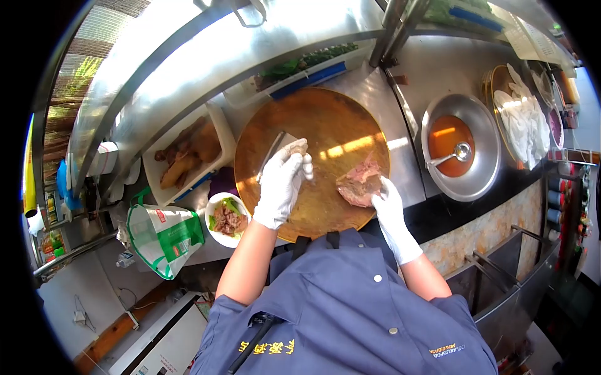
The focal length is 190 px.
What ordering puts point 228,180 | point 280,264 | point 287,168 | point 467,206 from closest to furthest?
point 287,168, point 280,264, point 228,180, point 467,206

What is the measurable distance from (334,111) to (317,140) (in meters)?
0.100

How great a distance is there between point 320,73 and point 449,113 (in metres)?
0.450

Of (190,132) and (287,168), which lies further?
(190,132)

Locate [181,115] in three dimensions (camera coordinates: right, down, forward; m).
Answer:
(-0.355, -0.212, 0.381)

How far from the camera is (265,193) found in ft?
1.135

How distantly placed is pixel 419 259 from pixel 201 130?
794mm

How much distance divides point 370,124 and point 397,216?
26.6 cm

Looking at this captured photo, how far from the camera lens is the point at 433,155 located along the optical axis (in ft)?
1.925

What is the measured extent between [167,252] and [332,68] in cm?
80.0

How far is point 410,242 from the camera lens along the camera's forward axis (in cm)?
40.8

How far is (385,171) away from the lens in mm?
534

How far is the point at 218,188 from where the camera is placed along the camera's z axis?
625mm

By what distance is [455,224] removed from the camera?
4.596 feet

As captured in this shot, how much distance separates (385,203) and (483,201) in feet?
5.143

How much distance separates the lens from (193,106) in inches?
14.94

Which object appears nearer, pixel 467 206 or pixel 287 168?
pixel 287 168

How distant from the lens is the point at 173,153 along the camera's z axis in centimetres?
59.7

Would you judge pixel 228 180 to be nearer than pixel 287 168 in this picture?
No

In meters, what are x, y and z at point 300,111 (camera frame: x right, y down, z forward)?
(-0.048, -0.242, 0.517)

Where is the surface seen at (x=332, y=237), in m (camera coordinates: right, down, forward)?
(0.037, 0.101, 0.462)

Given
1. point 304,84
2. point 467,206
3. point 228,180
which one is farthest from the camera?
point 467,206

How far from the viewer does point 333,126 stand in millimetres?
521
